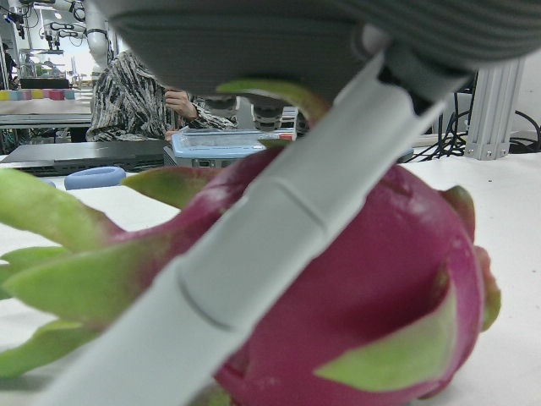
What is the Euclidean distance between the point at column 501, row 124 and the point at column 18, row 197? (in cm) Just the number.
67.6
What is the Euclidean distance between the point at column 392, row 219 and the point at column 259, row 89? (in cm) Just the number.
5.1
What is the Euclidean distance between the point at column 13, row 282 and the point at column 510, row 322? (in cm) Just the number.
23.0
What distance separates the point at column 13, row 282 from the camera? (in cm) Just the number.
10.7
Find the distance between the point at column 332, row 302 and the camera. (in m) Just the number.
0.107
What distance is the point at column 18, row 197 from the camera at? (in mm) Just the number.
118
